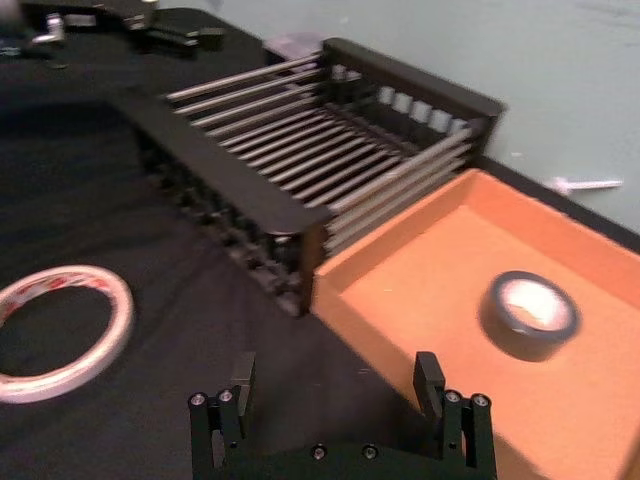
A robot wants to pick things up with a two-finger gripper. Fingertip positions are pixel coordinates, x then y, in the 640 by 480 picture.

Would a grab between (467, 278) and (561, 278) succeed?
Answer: No

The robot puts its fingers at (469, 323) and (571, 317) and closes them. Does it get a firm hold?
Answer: Yes

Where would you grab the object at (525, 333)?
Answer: [[470, 288], [578, 358]]

